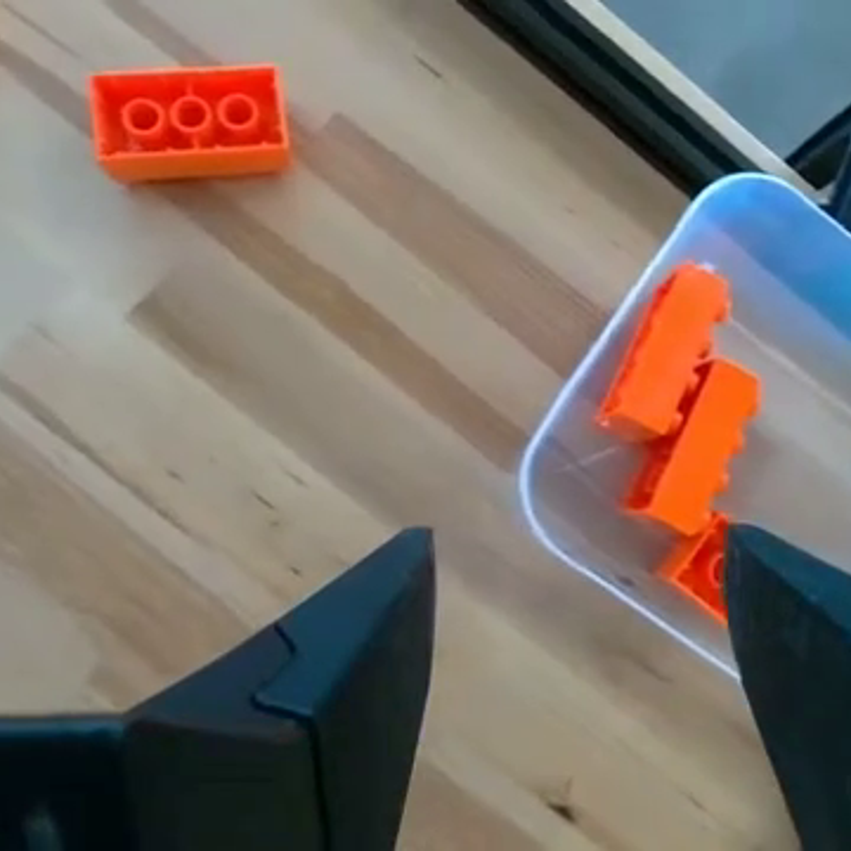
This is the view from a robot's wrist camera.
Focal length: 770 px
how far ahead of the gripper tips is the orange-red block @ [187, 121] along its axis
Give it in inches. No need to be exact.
8 inches.
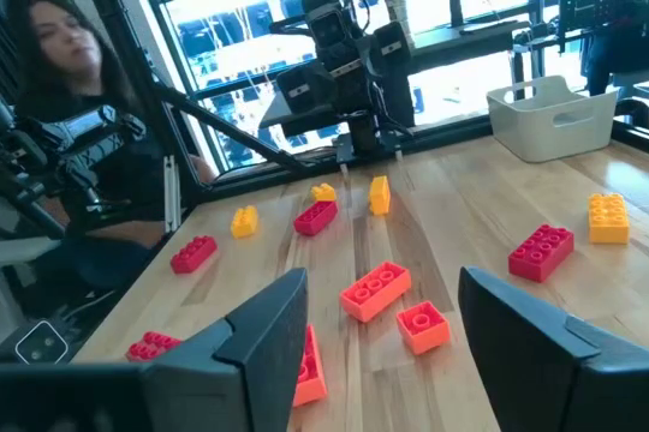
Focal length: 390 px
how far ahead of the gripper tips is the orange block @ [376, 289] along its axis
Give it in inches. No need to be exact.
9 inches.
